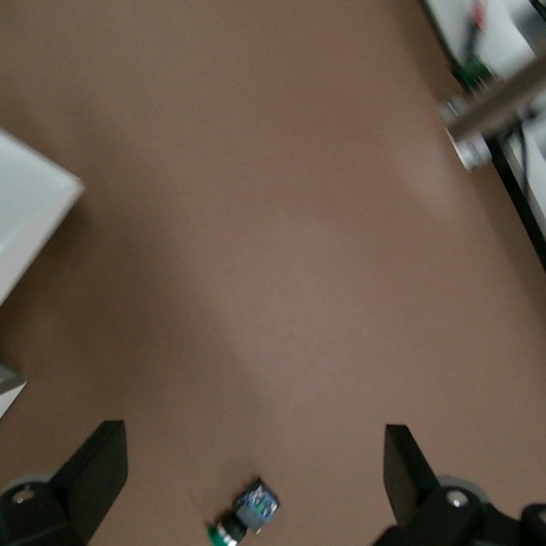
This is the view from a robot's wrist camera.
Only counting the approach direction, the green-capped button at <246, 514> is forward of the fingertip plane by 10.9 inches.
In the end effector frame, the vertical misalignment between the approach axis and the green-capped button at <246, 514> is 9.0 inches down.
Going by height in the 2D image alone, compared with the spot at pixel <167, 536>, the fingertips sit higher.
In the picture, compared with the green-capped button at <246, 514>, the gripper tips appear higher.
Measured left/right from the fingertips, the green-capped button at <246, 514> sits 1.2 inches left.
